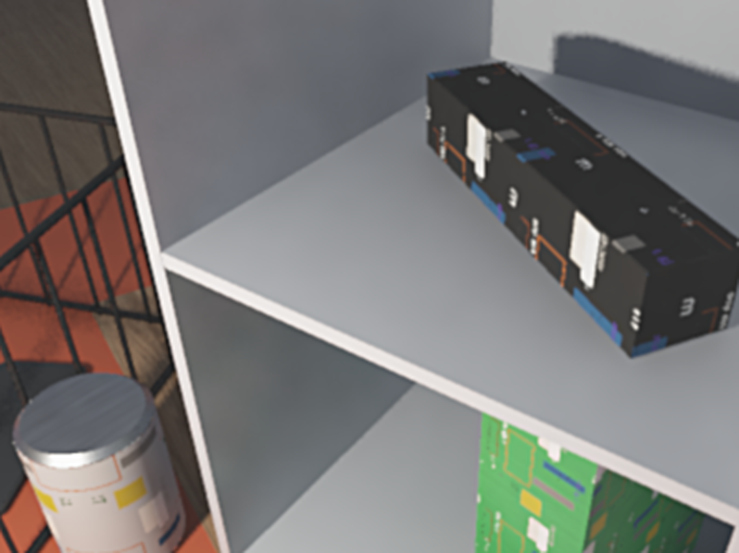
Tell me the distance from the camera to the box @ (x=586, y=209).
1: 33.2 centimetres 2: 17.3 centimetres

1

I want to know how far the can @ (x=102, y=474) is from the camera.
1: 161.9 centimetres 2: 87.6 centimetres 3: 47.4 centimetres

3

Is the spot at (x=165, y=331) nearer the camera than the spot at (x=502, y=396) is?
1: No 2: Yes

1

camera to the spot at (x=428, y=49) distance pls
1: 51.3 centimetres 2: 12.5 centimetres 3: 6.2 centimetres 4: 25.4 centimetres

1

